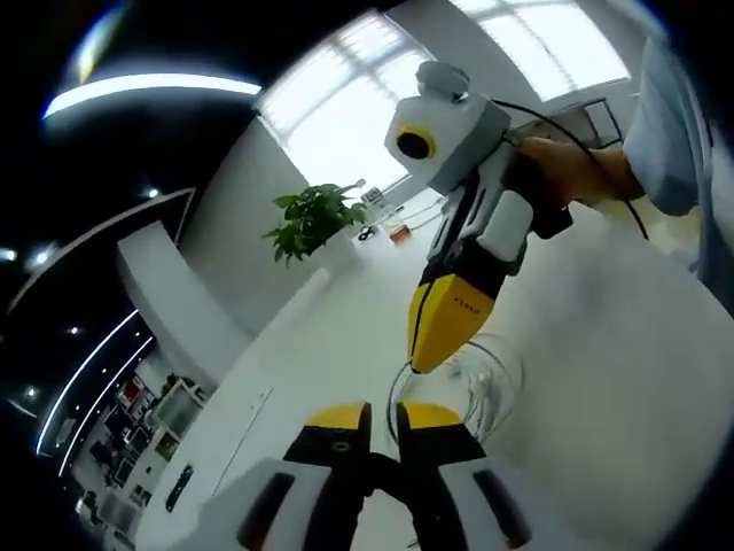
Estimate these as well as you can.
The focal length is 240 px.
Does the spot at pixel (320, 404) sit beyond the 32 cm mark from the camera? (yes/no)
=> No.
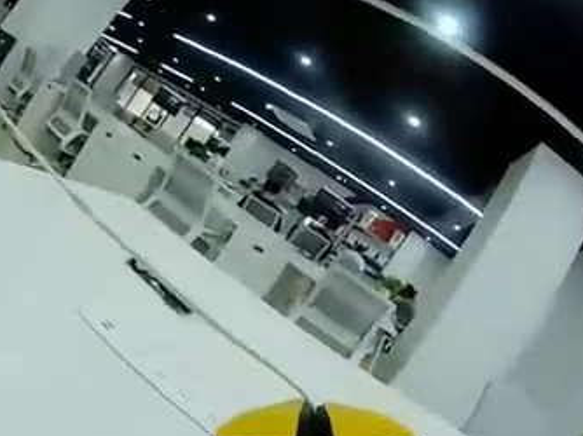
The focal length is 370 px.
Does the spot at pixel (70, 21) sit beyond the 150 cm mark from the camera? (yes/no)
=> Yes.
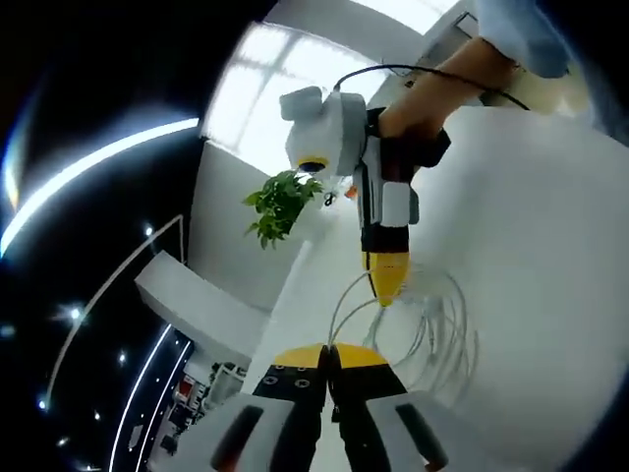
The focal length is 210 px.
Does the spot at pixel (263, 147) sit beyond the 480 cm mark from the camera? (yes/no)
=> No.
